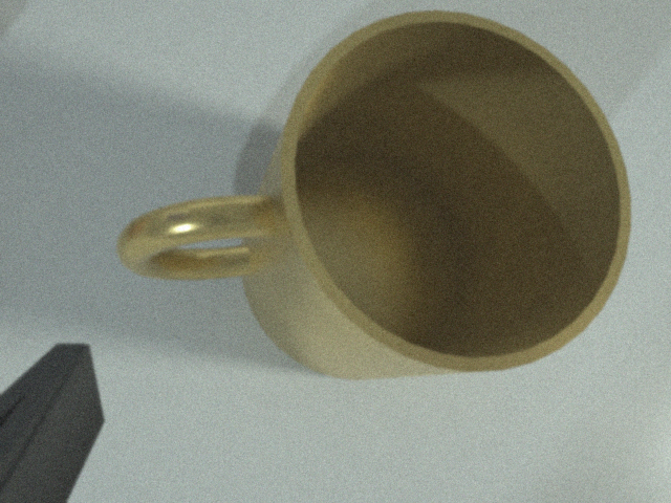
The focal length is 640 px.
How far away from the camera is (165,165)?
0.224 m

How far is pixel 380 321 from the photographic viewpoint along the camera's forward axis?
226 mm

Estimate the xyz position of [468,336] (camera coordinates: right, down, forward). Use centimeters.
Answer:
(4.2, 2.7, 19.9)

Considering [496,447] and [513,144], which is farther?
[496,447]

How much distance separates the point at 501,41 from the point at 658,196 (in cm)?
15.2

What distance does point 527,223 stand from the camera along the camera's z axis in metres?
0.193

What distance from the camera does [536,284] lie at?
180mm

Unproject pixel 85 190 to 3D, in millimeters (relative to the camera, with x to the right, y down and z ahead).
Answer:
(-85, -21, 215)

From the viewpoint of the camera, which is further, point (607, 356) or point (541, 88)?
point (607, 356)

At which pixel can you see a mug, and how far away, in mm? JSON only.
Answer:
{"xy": [418, 208], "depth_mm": 239}

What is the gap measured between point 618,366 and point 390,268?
0.100 metres

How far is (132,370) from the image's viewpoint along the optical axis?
0.678ft

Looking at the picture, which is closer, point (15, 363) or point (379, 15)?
point (15, 363)

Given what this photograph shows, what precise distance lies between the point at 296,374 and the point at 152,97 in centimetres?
11.1

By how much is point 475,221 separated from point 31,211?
151 mm

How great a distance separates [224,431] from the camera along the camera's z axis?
0.209 metres

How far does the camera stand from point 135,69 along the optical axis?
8.99 inches

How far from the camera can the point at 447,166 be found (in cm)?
22.2
